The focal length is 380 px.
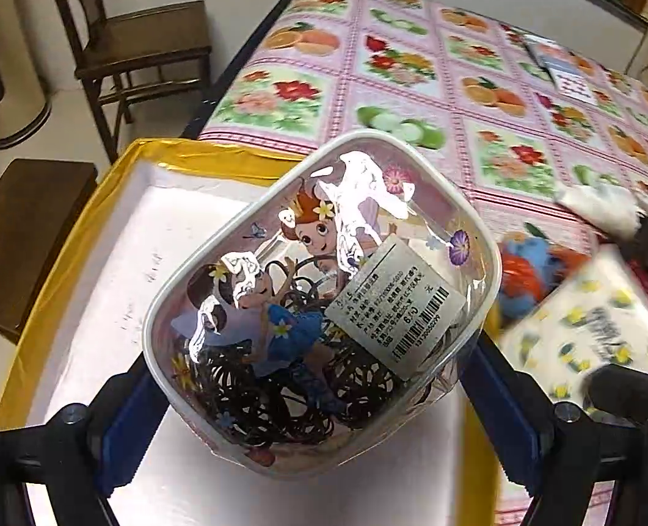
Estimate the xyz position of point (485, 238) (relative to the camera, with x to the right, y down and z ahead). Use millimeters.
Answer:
(46, -6, 100)

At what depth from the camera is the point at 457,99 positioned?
37.8 centimetres

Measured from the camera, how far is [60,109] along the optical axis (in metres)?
1.411

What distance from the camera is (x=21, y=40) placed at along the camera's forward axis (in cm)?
102.8

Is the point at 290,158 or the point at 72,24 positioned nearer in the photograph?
the point at 290,158

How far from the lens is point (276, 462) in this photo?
0.289 feet

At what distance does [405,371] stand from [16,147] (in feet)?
6.411

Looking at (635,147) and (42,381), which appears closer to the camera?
(42,381)

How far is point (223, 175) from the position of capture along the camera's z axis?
23.8cm

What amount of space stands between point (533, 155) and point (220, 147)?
0.314 metres

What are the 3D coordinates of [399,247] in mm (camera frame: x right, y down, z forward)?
(21, -4, 102)

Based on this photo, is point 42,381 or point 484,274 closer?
point 484,274

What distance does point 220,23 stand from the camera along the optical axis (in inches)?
47.80

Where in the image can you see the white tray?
(105, 320)

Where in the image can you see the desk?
(399, 75)

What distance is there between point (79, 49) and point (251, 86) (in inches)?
33.43

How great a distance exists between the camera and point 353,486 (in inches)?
6.68

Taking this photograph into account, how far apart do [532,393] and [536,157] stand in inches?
13.65

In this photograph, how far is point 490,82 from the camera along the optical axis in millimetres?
419

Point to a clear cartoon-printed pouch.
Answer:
[319, 301]
